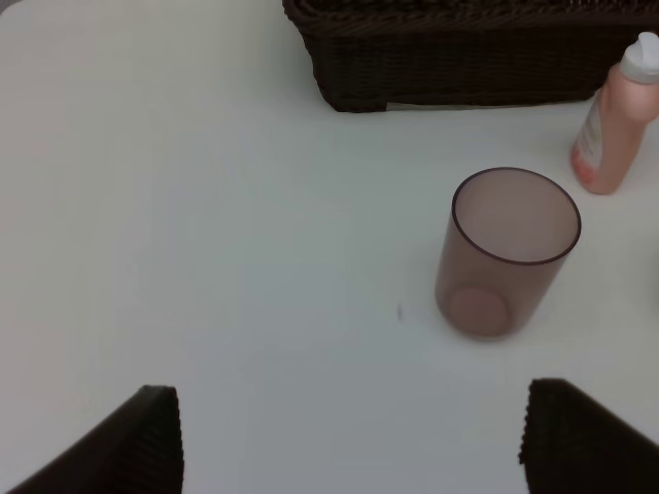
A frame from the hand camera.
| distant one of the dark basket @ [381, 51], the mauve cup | The dark basket |
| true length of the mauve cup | 10.5 centimeters |
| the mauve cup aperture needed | 6.3 centimeters |
